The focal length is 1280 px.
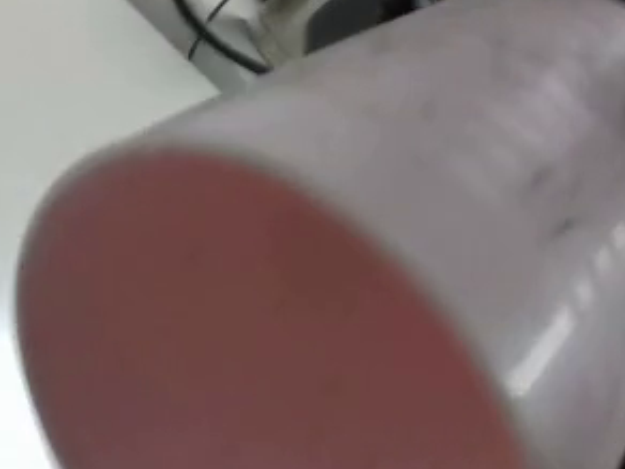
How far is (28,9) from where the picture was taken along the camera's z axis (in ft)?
2.574

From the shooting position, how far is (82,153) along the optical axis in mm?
713

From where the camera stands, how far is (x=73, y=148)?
70.8 cm

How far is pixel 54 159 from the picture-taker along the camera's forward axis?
68.4 centimetres
